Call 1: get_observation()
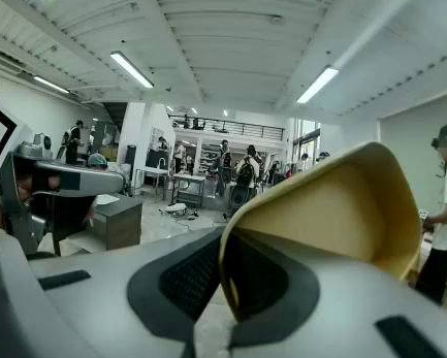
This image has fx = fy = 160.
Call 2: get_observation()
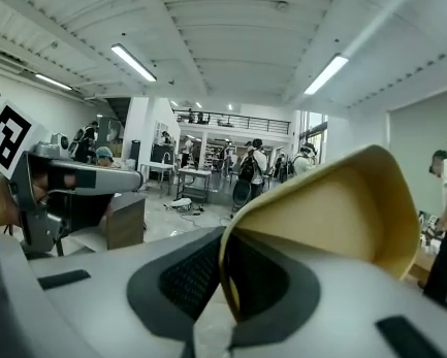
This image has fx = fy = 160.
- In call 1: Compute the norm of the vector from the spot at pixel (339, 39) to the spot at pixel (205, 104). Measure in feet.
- around 10.0 feet
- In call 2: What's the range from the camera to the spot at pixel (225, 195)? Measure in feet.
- around 12.3 feet
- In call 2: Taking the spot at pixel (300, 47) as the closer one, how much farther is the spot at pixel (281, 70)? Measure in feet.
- around 2.2 feet
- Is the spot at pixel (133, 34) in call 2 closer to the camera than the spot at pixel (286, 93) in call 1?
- yep
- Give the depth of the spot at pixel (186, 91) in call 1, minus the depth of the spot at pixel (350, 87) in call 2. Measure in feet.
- 4.1 feet
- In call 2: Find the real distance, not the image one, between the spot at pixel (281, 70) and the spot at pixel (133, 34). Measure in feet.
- around 8.1 feet
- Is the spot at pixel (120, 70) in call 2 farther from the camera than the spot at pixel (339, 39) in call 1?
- yep
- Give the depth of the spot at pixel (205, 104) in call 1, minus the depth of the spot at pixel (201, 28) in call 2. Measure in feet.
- 6.9 feet
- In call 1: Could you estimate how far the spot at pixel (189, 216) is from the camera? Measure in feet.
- around 10.4 feet
